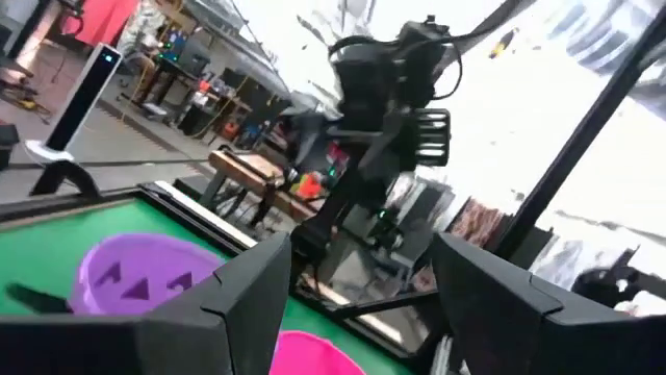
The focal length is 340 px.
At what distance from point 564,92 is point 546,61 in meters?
0.378

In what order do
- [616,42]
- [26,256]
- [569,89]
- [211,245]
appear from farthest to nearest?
[569,89]
[616,42]
[211,245]
[26,256]

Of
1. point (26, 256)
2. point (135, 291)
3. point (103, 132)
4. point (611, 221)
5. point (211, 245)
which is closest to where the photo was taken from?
point (135, 291)

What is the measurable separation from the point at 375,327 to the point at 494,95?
3.502 metres

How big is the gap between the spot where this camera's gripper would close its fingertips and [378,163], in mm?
203

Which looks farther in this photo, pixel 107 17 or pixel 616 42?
pixel 107 17

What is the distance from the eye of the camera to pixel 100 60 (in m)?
2.491

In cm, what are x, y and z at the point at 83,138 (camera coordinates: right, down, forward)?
(-239.9, -50.1, 318.5)

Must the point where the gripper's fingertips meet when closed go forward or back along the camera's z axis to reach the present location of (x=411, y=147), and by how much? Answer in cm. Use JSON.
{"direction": "forward", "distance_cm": 21.7}

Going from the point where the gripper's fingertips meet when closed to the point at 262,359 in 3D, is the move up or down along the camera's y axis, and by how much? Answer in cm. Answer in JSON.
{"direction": "down", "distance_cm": 2.0}

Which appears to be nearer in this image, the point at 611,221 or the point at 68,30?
the point at 611,221

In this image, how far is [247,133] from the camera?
211.59 inches

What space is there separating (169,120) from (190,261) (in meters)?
5.621

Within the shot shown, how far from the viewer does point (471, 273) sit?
0.081 metres

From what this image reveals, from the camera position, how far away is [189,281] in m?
0.373

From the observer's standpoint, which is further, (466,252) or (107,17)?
(107,17)

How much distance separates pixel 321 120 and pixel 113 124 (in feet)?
15.398

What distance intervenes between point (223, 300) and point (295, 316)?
0.649 meters

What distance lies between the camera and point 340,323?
74.8cm

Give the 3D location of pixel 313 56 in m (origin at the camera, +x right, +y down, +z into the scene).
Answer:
(-0.323, -2.026, 5.102)

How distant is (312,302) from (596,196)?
3428 mm

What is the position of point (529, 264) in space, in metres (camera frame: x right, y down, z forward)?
(1.800, 0.681, 3.103)

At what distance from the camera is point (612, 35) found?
2.155m

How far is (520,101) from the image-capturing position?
3558mm

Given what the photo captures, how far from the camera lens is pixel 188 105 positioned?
5239 millimetres

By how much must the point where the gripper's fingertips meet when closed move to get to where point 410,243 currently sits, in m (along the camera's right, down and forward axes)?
(0.766, 0.522, 3.358)

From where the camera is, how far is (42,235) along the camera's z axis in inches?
17.64
